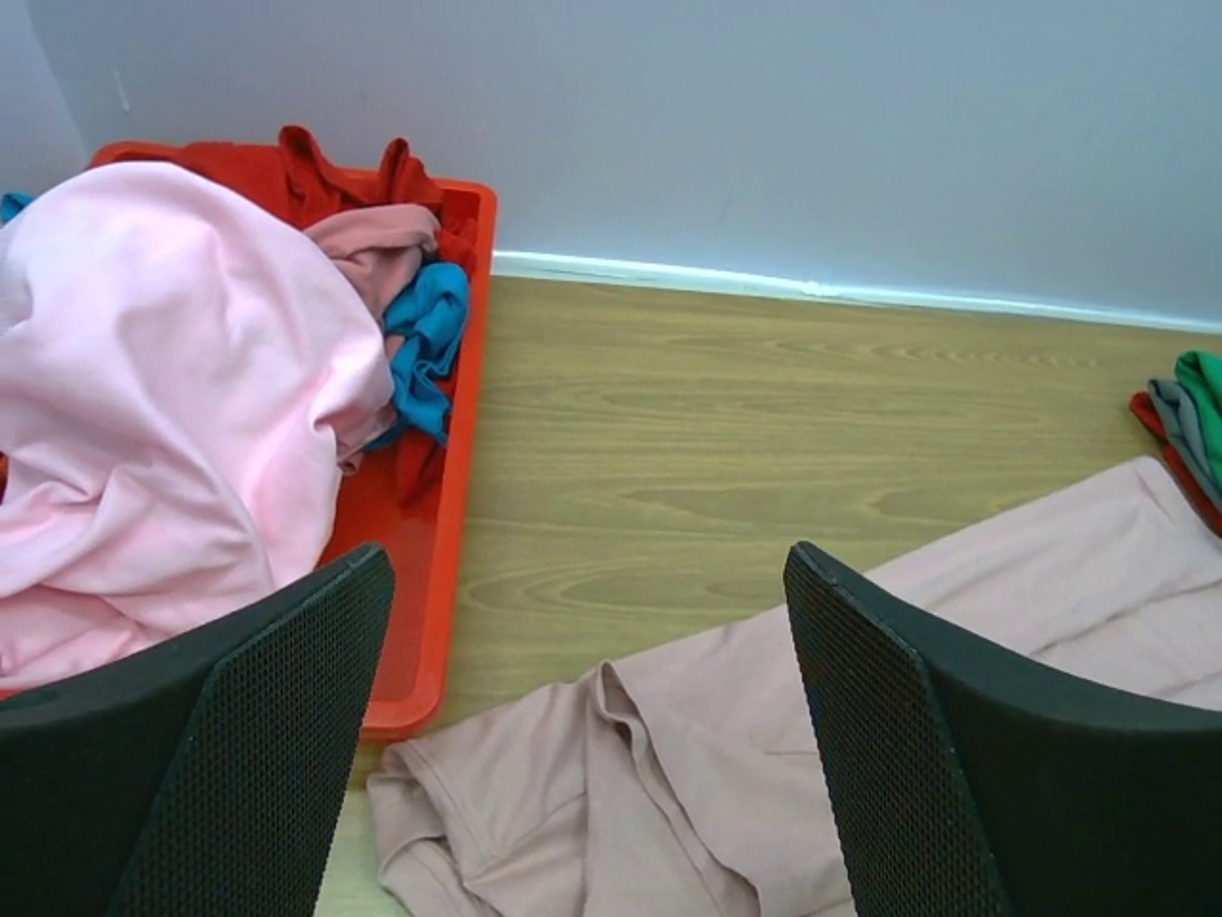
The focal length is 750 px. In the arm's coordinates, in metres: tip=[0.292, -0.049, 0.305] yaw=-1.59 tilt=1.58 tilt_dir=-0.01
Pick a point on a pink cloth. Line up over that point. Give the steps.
Pink cloth: pixel (197, 373)
Spot straight below the gripper: (510, 874)
Error right in the picture ≈ -0.179 m
Error up in the picture ≈ 0.192 m
Picture right, in the arm's axes = (cos(yaw), sin(yaw)) = (cos(-1.59), sin(-1.59)) = (-0.019, -1.000)
Picture up, in the arm's axes = (-sin(yaw), cos(yaw)) = (1.000, -0.019)
Move = error right · picture right + error up · picture up = -0.179 · (-0.019, -1.000) + 0.192 · (1.000, -0.019) = (0.195, 0.175) m
New position = tip + move = (0.292, -0.049) + (0.195, 0.175) = (0.487, 0.126) m
Length of the move = √(0.195² + 0.175²) = 0.262 m
Lined up to begin with (within 0.02 m)? 0.262 ≥ 0.02, so no
